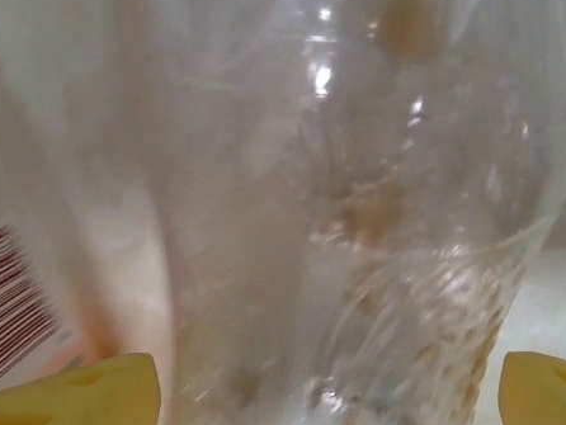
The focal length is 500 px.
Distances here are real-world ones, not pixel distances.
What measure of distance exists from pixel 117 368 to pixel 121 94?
6.1cm

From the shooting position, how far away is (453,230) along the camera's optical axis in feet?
0.352

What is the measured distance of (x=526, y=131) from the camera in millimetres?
95

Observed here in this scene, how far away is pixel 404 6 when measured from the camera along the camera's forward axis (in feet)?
0.302

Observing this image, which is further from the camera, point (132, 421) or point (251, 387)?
point (251, 387)

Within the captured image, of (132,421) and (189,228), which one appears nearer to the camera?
(132,421)

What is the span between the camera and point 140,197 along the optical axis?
125mm

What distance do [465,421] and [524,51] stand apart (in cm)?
9.3

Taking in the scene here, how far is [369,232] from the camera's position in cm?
11.3

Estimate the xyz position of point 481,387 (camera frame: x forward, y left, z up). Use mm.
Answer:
(122, -50, -44)

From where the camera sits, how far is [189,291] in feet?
0.438

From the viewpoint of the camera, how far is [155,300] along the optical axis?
0.451 ft

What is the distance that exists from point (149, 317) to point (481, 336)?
8.7 cm

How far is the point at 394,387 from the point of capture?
12.5 centimetres

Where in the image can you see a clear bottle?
(364, 198)

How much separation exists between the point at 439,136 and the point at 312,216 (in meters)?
0.034

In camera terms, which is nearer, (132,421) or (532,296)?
(132,421)

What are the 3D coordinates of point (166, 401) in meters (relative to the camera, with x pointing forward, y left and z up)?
(0.155, 0.034, -0.056)
